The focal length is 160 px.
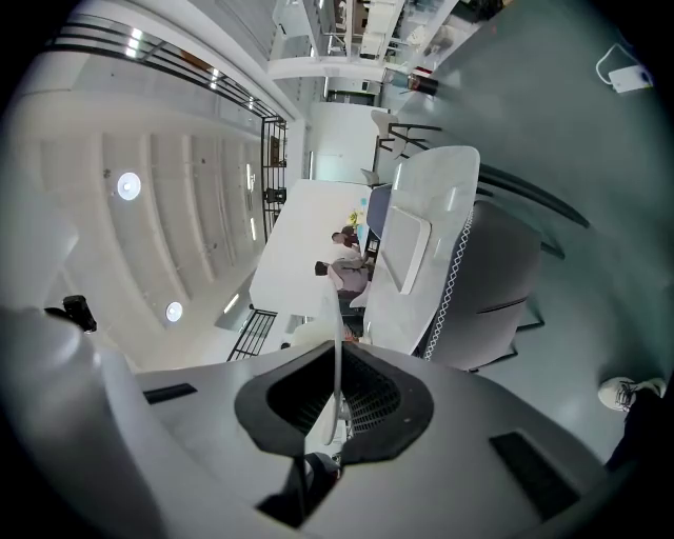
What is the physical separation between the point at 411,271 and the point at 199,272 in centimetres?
736.1

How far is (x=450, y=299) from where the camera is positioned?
21.0 centimetres

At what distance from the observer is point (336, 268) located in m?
2.024

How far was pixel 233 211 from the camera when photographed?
594.0 centimetres

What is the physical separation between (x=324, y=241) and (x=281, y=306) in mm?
2662

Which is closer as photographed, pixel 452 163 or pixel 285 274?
pixel 452 163

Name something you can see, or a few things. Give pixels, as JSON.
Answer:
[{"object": "plate", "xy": [338, 338]}]

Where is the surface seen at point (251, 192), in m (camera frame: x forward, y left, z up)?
(6.162, 3.894, 3.220)

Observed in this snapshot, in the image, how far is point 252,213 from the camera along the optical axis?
21.642 feet

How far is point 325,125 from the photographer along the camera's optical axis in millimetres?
4107

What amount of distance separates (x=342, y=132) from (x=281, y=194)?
2.836 metres

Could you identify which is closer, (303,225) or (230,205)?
(303,225)

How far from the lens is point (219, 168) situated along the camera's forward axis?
14.899ft

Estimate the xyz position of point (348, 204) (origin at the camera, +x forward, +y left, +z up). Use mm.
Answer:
(3203, -176, 1259)

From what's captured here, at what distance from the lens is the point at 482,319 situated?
239 millimetres

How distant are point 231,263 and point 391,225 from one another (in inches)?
311.92

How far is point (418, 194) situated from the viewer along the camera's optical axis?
20.16 inches
